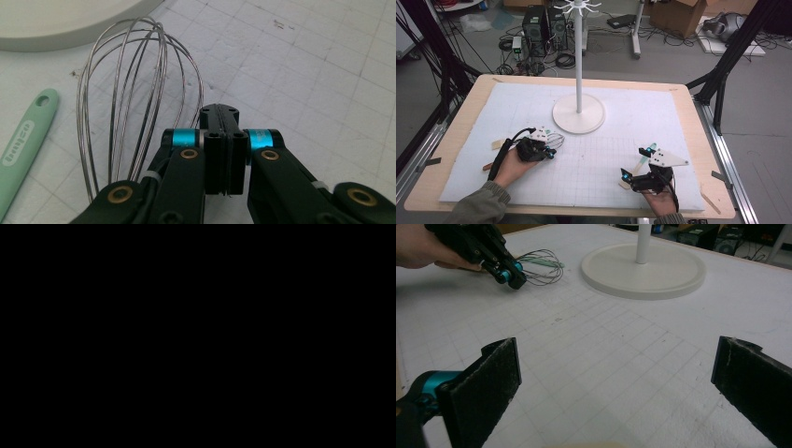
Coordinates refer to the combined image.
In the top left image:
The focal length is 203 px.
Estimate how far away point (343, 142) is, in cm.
11.8
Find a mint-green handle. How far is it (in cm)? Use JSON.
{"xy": [23, 140], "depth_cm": 10.7}
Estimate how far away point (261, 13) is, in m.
0.153
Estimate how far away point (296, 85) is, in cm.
13.1
